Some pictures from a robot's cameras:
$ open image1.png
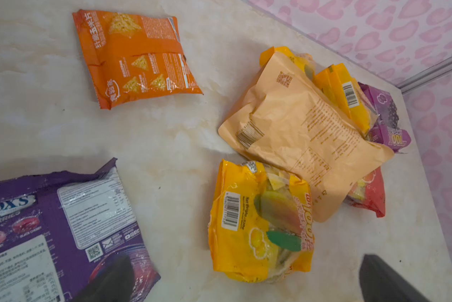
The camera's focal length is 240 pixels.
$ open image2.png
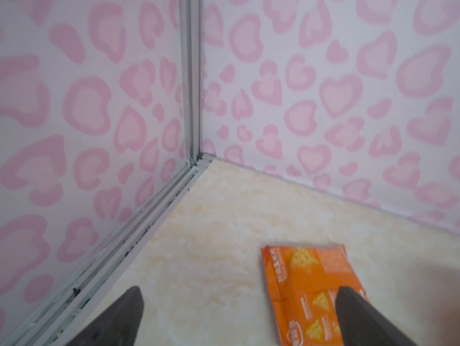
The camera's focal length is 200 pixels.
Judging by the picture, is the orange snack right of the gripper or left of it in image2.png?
Right
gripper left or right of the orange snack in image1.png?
Right
